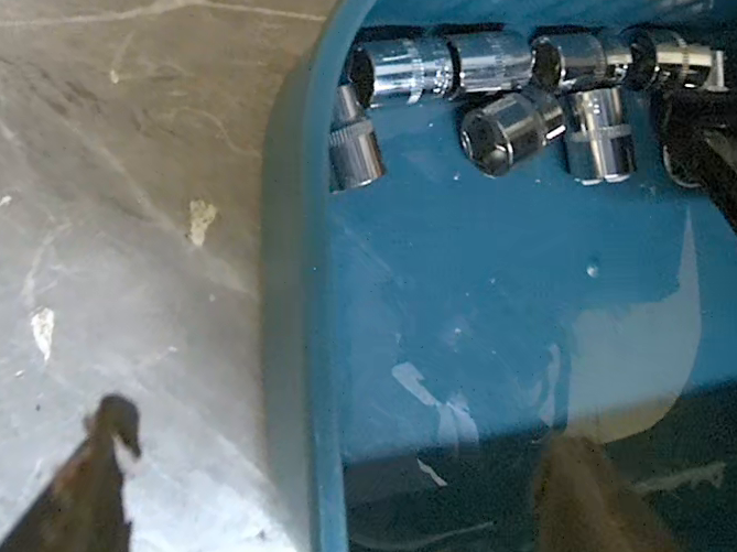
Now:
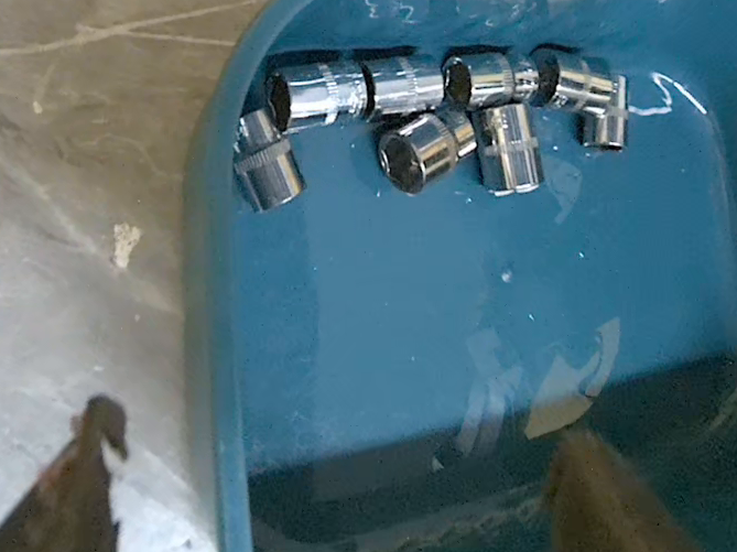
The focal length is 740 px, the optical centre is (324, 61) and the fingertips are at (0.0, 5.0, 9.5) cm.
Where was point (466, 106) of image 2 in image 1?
[555, 88]
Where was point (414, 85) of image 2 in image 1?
[501, 63]
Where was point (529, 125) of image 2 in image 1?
[622, 110]
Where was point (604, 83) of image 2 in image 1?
[701, 67]
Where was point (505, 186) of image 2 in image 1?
[594, 175]
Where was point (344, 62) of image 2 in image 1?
[429, 38]
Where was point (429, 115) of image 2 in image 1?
[515, 95]
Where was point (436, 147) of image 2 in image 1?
[522, 129]
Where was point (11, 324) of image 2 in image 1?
[85, 299]
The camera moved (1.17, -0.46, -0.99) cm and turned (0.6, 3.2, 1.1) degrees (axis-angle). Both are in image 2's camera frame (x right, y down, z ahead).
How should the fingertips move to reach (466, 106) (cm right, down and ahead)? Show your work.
In image 1: (555, 88)
Lens distortion: small
Without the rotation = (555, 88) rotated by (-0.6, -3.2, -1.1) degrees = (511, 91)
Shift in x = 511 - 466 = 45 px
Pixels from centre = 511 - 324 = 187 px
Depth = (focal length * move right - pixels from centre * move ahead) / shift = (740 * 1.17 - 187 * (-0.99)) / 45 = (865.8 - (-185.13)) / 45 = 1050.93 / 45 = 23.4 cm
Right of the camera = (x - centre x) * depth / focal length = (466 - 324) * 23.4 / 740 = 4.5 cm
Down from the camera = (y - centre y) * depth / focal length = (106 - 61) * 23.4 / 740 = 1.4 cm
Offset = (right, down, depth) - fingertips = (4.5, 1.4, 23.4) - (0.0, 5.0, 9.5) = (4.5, -3.6, 13.9) cm
If I closed now, would that point be between the fingertips? no
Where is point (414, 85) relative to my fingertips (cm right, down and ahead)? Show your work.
In image 1: (501, 63)
Lens distortion: small
Without the rotation = (501, 63) rotated by (-0.6, -3.2, -1.1) degrees = (458, 68)
Shift in x = 458 - 414 = 44 px
Pixels from centre = 458 - 324 = 134 px
Depth = (focal length * move right - pixels from centre * move ahead) / shift = (740 * 1.17 - 134 * (-0.99)) / 44 = (865.8 - (-132.66)) / 44 = 998.46 / 44 = 22.7 cm
Right of the camera = (x - centre x) * depth / focal length = (414 - 324) * 22.7 / 740 = 2.8 cm
Down from the camera = (y - centre y) * depth / focal length = (85 - 61) * 22.7 / 740 = 0.7 cm
Offset = (right, down, depth) - fingertips = (2.8, 0.7, 22.7) - (0.0, 5.0, 9.5) = (2.8, -4.3, 13.2) cm
If I closed now, would that point be between the fingertips? no
